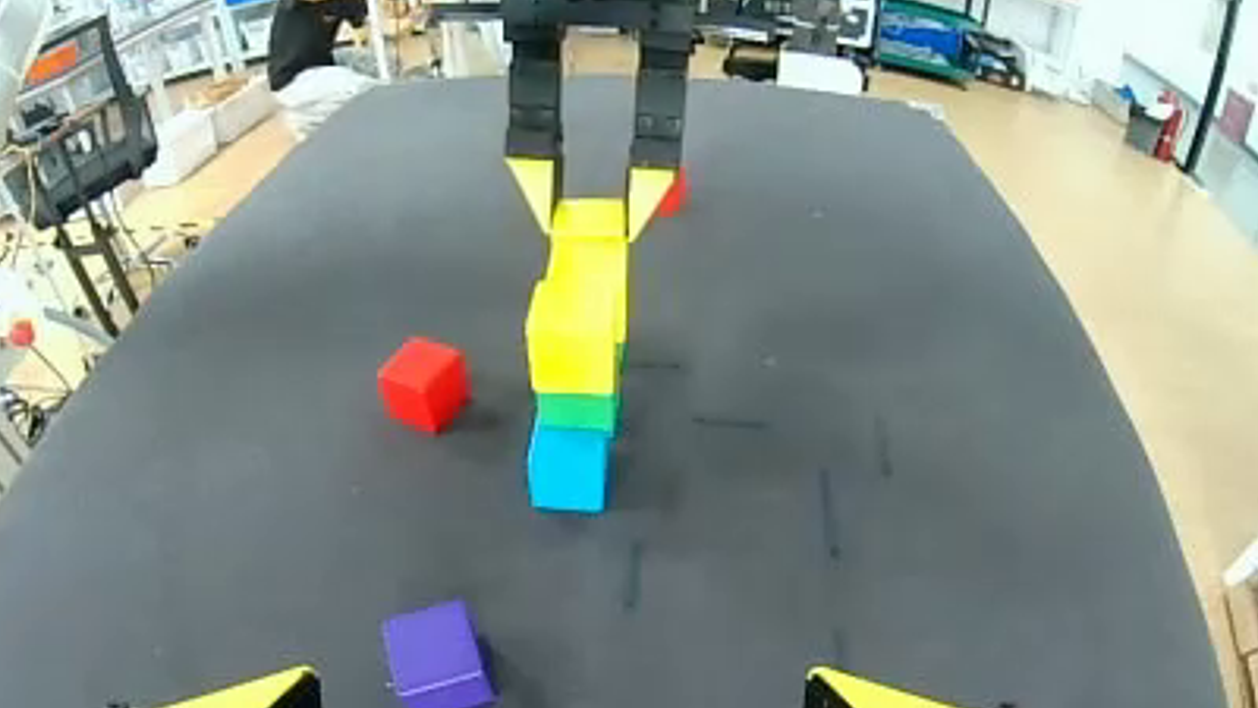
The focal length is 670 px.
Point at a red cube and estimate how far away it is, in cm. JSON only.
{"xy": [423, 382], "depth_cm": 29.8}
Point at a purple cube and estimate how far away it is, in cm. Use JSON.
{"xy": [429, 643], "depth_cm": 21.2}
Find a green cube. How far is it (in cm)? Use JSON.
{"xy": [589, 413], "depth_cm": 25.9}
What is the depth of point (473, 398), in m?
0.331
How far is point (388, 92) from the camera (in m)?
0.690
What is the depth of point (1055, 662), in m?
0.214
